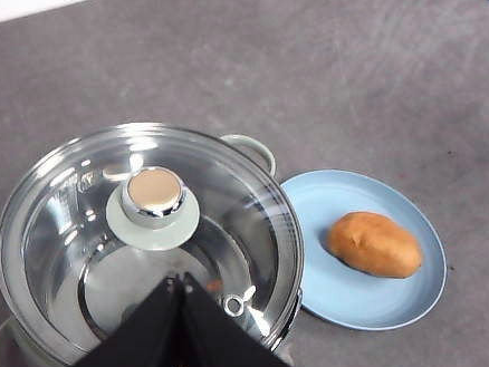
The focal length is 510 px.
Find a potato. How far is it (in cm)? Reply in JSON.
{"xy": [367, 241], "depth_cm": 52.4}
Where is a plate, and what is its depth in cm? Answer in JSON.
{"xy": [357, 300], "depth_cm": 53.8}
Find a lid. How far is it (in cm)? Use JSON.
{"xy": [132, 205], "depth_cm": 36.6}
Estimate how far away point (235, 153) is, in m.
0.480
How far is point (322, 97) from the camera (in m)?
0.741
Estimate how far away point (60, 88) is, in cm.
71.2
